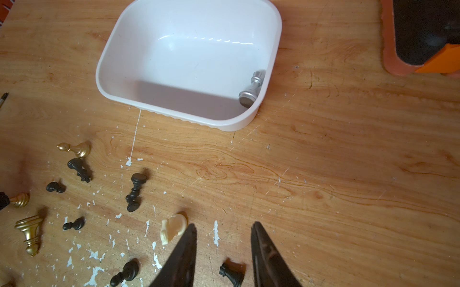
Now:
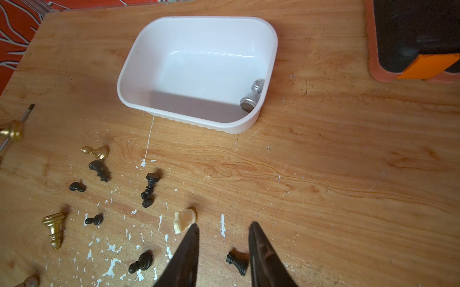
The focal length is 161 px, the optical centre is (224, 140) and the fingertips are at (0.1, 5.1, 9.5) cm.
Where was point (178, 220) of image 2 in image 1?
[165, 229]
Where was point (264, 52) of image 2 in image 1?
[266, 39]
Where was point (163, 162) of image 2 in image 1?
[151, 161]
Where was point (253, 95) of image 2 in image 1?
[253, 88]
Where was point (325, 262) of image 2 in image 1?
[328, 276]
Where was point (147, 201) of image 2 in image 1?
[132, 205]
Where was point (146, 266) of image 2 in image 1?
[131, 277]
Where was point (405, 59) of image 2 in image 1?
[428, 49]
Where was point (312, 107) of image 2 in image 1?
[317, 102]
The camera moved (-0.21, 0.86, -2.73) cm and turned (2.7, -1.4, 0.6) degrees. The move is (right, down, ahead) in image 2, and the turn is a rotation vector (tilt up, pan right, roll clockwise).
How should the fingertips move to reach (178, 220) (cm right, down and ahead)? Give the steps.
Same point in image 1: (165, 229)
Lens distortion: small
Corrected for the turn = (165, 229) rotated by (-2.7, 1.4, -0.6) degrees = (169, 239)
Shift in y = 239 − 220 = 19 px
Pixels from centre = 239 − 140 = 99 px
Depth = (focal length × move down − pixels from centre × move ahead) ÷ shift = (161 × 0.86 − 99 × (-2.73)) ÷ 19 = (138.46 − (-270.27)) ÷ 19 = 408.73 ÷ 19 = 21.5 cm
Right of the camera ≈ -6.2 cm
Down from the camera ≈ 10.0 cm
From the fingertips = (right, down, depth) − fingertips = (-6.2, 10.0, 21.5) − (0.1, 5.1, 9.5) = (-6.3, 4.9, 12.0) cm
If I closed now, would that point be between the fingertips? no
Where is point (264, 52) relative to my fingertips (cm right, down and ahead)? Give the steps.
Same point in image 1: (266, 39)
Lens distortion: small
Corrected for the turn = (266, 39) rotated by (-2.7, 1.4, -0.6) degrees = (268, 48)
Shift in x = 268 − 264 = 4 px, too small to triangulate
Depth ≈ 26.0 cm
Right of the camera ≈ 6.5 cm
Down from the camera ≈ -13.2 cm
From the fingertips = (right, down, depth) − fingertips = (6.5, -13.2, 26.0) − (0.1, 5.1, 9.5) = (6.4, -18.3, 16.5) cm
If I closed now, would that point be between the fingertips? no
